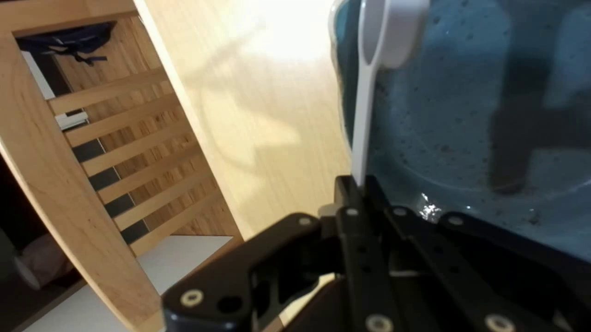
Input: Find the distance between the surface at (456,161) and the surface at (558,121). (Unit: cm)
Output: 6 centimeters
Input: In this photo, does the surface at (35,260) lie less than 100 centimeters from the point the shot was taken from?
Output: no
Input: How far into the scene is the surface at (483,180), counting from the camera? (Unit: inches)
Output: 9 inches
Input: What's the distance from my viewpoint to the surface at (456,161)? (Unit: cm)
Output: 24 centimeters
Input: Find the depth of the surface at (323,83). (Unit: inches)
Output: 11 inches
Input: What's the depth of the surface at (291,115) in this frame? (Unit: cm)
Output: 30 centimeters
